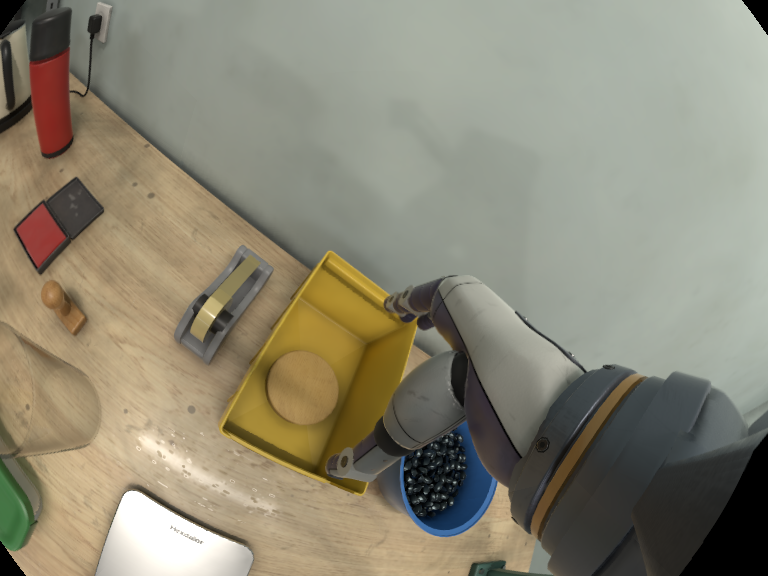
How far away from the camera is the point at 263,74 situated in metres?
0.240

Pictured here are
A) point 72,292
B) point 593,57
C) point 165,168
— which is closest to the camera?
point 593,57

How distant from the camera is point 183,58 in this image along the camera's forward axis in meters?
0.224

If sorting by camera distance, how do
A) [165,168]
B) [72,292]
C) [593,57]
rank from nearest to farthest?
[593,57], [72,292], [165,168]

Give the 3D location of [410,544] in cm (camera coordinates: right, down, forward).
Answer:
(4.3, 41.9, 31.4)

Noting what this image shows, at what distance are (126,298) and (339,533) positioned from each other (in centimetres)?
42.6

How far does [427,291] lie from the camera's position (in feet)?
0.510

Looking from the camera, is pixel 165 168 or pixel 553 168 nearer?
pixel 553 168

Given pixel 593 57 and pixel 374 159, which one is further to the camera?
pixel 374 159

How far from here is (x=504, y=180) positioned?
0.265 meters

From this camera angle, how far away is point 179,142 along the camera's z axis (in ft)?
1.105

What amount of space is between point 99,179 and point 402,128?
0.486m

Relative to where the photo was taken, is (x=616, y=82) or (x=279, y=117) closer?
(x=616, y=82)

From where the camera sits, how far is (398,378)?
30.9 cm

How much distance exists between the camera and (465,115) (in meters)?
0.230

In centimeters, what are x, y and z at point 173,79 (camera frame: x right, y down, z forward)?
(-32.5, -32.1, 25.0)

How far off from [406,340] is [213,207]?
14.52 inches

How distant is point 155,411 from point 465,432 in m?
0.476

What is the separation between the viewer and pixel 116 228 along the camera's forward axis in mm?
263

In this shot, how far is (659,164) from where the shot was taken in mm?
171

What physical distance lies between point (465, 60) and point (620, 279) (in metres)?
0.337

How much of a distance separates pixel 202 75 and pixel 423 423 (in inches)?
18.24

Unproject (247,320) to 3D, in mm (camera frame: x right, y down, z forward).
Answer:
(-189, 45, 349)
